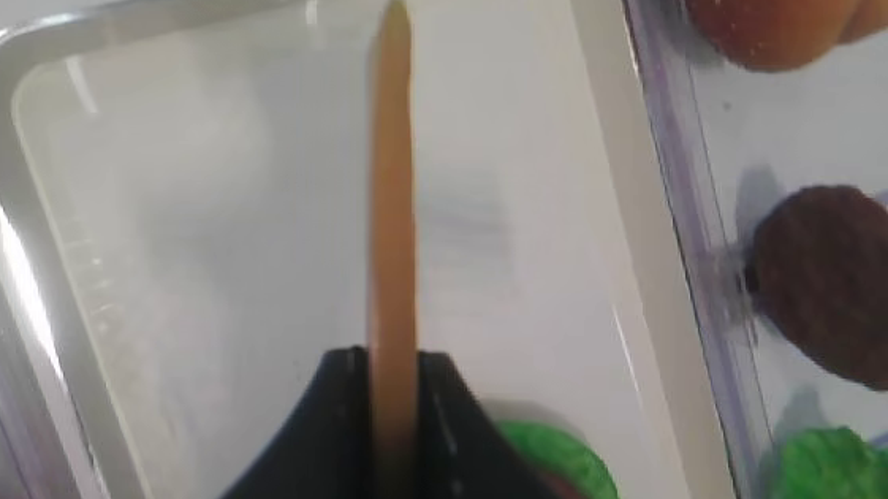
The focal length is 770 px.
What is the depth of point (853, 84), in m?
0.37
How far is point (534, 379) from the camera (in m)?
0.35
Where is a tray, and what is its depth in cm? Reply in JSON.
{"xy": [171, 140], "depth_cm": 30.6}
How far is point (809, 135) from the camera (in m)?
0.37
